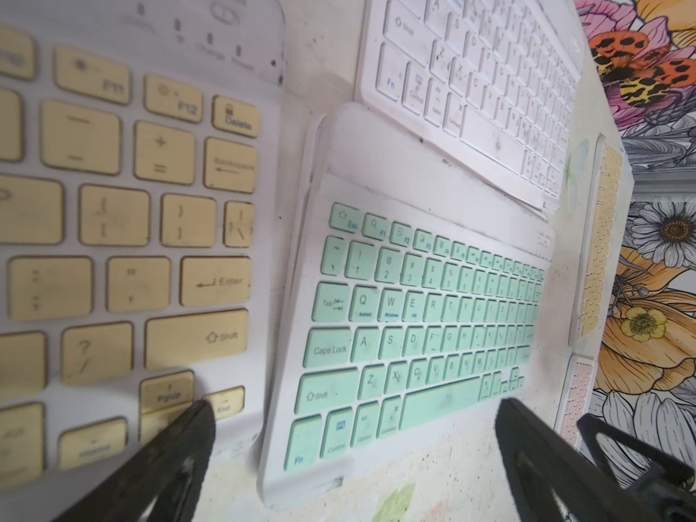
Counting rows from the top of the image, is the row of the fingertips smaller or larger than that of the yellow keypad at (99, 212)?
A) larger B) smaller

A

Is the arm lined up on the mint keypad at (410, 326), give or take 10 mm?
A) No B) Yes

A

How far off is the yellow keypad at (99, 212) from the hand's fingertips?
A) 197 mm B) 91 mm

B

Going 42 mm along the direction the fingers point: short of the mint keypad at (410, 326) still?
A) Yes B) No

A

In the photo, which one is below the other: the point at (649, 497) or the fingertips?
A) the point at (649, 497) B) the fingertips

A

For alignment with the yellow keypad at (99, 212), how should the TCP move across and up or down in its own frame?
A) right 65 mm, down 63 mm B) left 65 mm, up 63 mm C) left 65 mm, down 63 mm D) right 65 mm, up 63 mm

B

